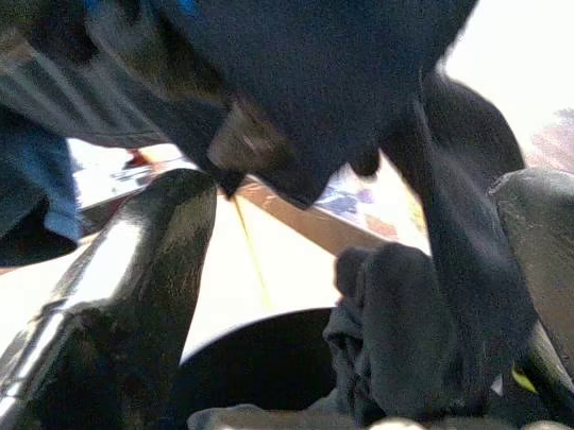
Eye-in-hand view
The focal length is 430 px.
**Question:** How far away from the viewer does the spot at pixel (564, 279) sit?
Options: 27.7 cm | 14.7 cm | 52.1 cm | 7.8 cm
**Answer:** 7.8 cm

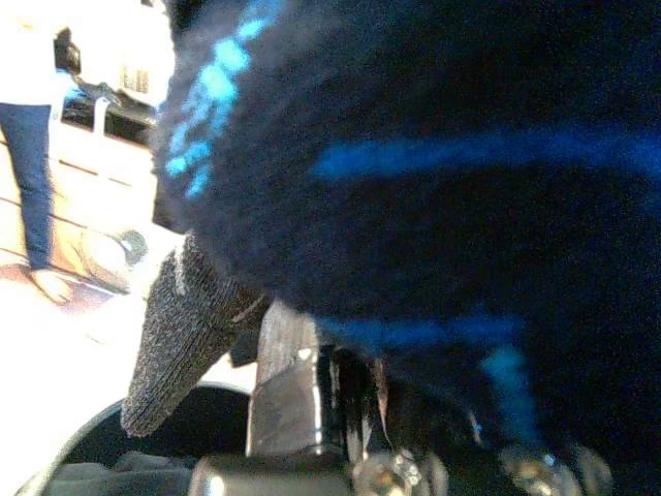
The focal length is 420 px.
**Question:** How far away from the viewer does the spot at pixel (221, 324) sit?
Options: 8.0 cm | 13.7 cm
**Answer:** 8.0 cm

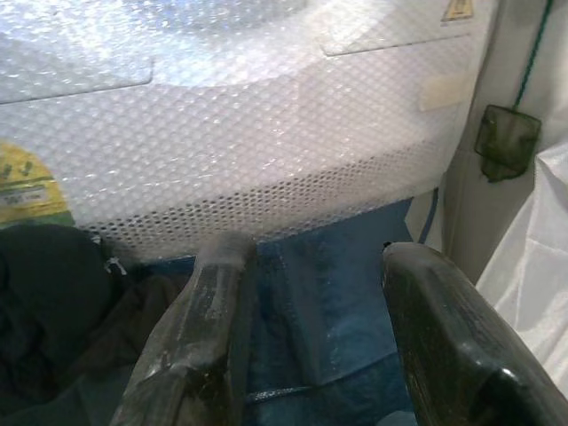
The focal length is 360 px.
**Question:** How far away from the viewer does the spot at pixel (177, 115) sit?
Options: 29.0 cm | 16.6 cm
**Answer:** 29.0 cm

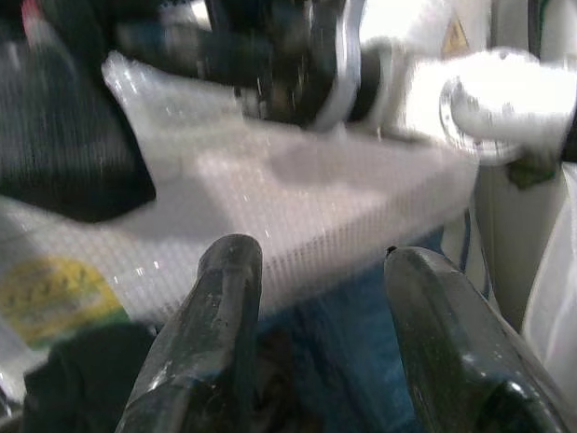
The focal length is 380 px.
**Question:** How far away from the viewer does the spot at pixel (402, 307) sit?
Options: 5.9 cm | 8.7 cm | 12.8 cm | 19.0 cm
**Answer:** 8.7 cm

